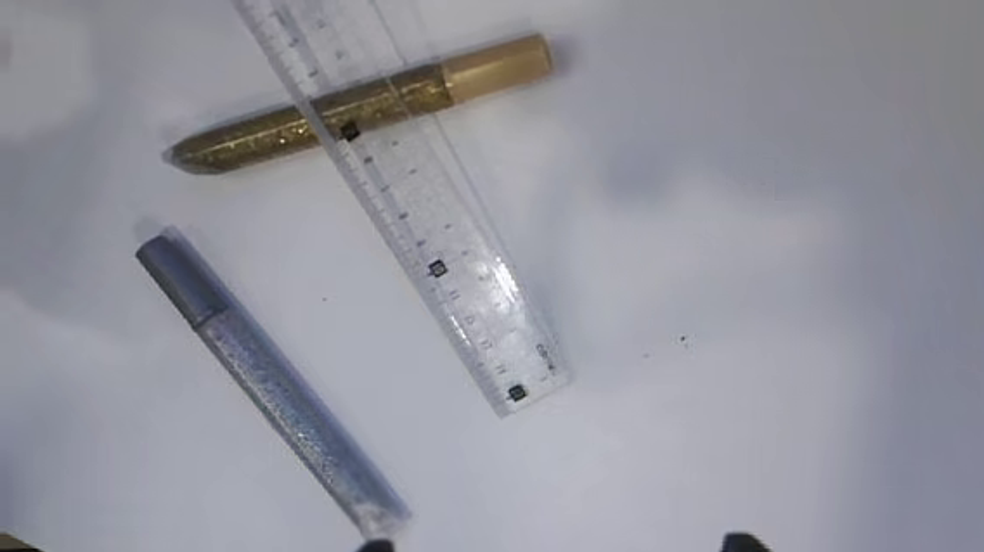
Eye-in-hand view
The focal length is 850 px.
Prompt: What is the distance between the camera and the silver glue pen, in mm? Number only.
Response: 296

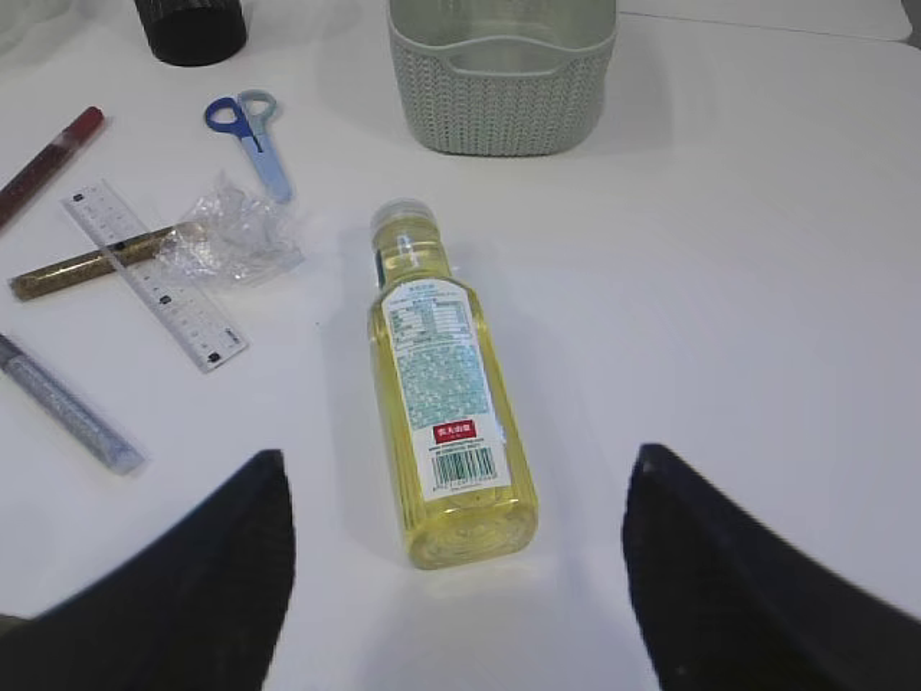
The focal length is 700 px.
Prompt: What is the distance between the camera and the crumpled plastic sheet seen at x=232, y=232, in mm? Number only.
Response: 449

